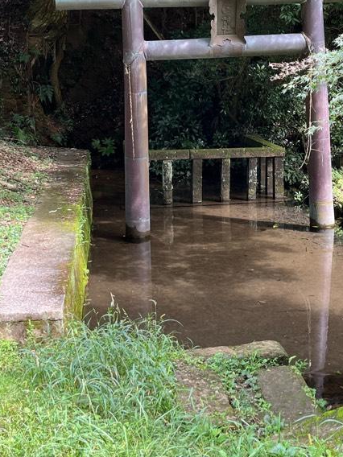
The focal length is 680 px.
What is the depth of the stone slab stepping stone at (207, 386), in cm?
351.4
